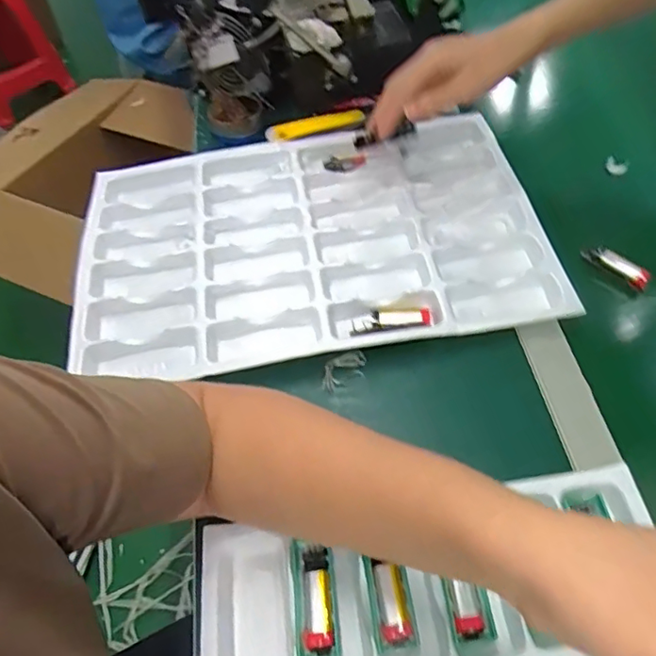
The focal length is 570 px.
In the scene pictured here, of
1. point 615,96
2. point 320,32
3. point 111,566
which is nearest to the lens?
point 320,32

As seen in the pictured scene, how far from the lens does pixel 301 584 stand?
38.0 cm

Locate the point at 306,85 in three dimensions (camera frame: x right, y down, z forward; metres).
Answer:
(-0.025, -0.312, 0.759)

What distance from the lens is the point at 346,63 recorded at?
2.333 ft

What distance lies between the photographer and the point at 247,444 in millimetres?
346

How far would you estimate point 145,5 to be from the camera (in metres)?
0.98

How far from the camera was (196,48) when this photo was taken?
26.34 inches

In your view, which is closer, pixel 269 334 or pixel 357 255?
pixel 269 334

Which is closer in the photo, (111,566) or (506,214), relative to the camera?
(506,214)

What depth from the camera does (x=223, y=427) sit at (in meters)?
0.35

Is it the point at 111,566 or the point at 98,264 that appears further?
the point at 111,566

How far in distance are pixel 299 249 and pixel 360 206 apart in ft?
0.29

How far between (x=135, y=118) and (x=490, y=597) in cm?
149.1

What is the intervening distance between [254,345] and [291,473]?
0.735 ft

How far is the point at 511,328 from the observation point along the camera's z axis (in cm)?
49.8

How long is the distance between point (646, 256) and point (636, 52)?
0.33 meters

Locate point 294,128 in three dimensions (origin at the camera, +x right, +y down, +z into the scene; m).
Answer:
(-0.040, -0.249, 0.737)

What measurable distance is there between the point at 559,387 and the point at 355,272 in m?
0.23

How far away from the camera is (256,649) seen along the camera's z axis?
376 millimetres

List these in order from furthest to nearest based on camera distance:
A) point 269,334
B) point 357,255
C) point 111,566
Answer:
1. point 111,566
2. point 357,255
3. point 269,334

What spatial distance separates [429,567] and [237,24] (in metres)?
0.65

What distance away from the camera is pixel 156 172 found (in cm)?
69.1

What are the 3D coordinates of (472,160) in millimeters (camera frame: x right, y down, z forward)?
(172, -196, 675)
